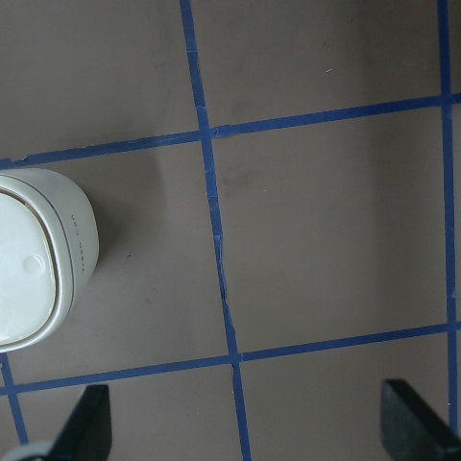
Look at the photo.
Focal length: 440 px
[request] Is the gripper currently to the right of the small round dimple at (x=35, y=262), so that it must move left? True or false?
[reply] True.
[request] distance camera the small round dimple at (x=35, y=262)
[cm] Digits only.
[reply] 31
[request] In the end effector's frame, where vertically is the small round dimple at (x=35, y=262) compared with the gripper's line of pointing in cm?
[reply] up: 2
